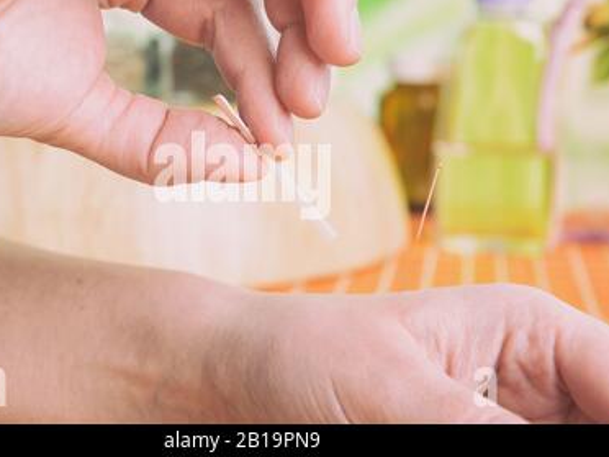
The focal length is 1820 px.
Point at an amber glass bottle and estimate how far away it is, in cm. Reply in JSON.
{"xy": [413, 123], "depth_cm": 100.2}
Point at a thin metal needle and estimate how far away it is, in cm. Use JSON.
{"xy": [428, 202], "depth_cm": 58.6}
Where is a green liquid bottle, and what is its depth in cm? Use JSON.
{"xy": [496, 128], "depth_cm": 90.0}
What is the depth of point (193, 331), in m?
0.600
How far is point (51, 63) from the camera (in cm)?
59.3
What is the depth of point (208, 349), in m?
0.592
